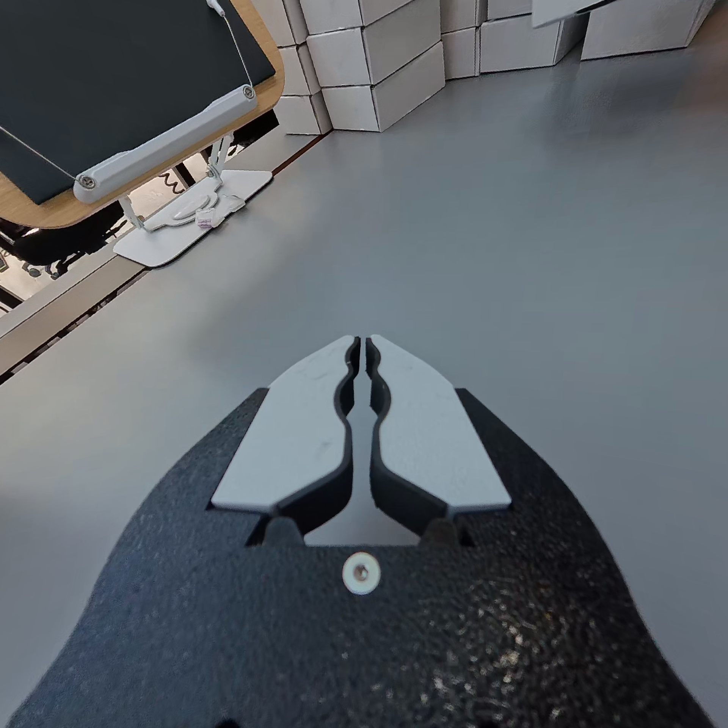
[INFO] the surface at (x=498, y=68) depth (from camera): 44.7 centimeters
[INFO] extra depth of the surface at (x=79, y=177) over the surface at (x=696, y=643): 16.9 centimeters
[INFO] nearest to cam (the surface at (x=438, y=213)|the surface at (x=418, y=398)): the surface at (x=418, y=398)
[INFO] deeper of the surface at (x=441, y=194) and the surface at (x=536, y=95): the surface at (x=536, y=95)
